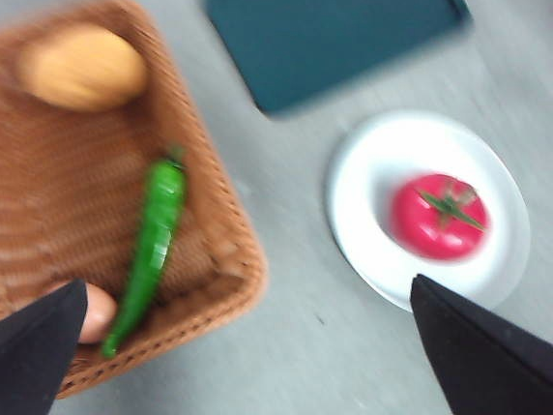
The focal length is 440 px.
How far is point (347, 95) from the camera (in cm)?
46.4
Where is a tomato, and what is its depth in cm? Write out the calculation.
Position in the image: (438, 214)
Edges: (424, 255), (453, 178)
Size in pixels = √((453 - 424)² + (255 - 178)²) = 82 px
True size ≈ 7.1 cm
Depth = focal length × true size / size in pixels = 440 × 7.1 / 82 = 38.1 cm
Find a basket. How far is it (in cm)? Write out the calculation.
Position in the image: (48, 178)
Edges: (9, 28), (159, 354)
Size in pixels = √((159 - 9)² + (354 - 28)²) = 359 px
True size ≈ 29.9 cm
Depth = focal length × true size / size in pixels = 440 × 29.9 / 359 = 36.6 cm
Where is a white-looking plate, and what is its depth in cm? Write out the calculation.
Position in the image: (396, 146)
Edges: (329, 214), (525, 207)
Size in pixels = √((525 - 329)² + (214 - 207)²) = 196 px
True size ≈ 19.0 cm
Depth = focal length × true size / size in pixels = 440 × 19.0 / 196 = 42.7 cm
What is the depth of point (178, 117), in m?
0.376
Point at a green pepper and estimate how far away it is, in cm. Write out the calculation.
Position in the image: (167, 178)
Edges: (126, 337), (174, 157)
Size in pixels = √((174 - 126)² + (337 - 157)²) = 186 px
True size ≈ 15.1 cm
Depth = focal length × true size / size in pixels = 440 × 15.1 / 186 = 35.7 cm
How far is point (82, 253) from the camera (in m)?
0.385
